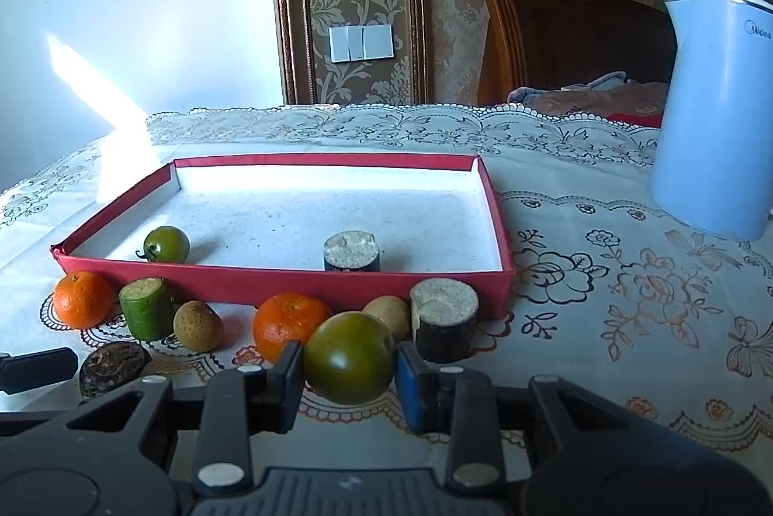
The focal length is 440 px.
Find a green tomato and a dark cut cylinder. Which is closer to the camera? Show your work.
Green tomato: pixel (350, 352), depth ≈ 12.6 cm
Dark cut cylinder: pixel (353, 249), depth ≈ 25.9 cm
Compare the depths: 12.6 < 25.9
Answer: green tomato
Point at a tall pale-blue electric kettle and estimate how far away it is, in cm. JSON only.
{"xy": [707, 136], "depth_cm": 28.9}
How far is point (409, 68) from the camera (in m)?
1.10
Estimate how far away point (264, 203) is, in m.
0.40
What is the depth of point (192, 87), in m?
0.93
